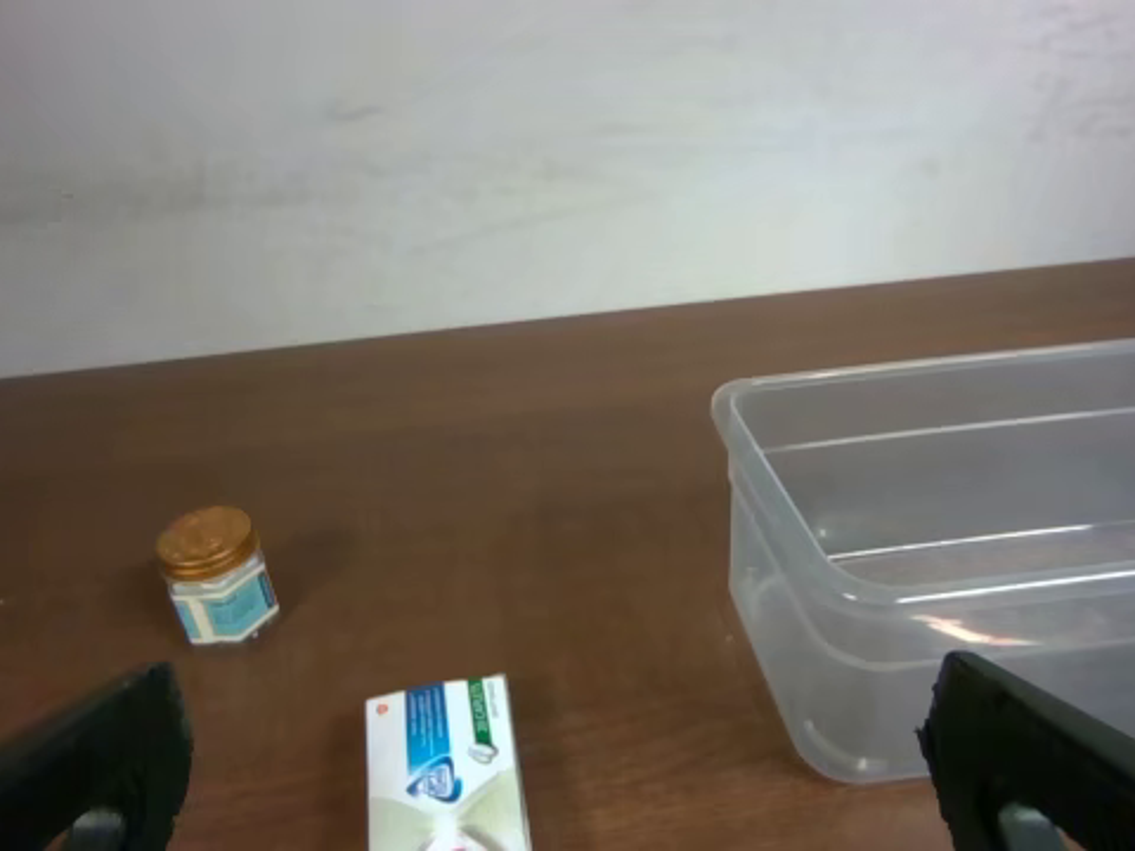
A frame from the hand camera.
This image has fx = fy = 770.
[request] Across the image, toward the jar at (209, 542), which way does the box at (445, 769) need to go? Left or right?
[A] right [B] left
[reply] B
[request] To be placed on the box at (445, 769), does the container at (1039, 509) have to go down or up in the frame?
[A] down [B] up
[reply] A
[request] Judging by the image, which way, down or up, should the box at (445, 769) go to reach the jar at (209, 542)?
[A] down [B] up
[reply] B
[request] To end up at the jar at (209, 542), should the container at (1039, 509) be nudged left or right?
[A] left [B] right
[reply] A
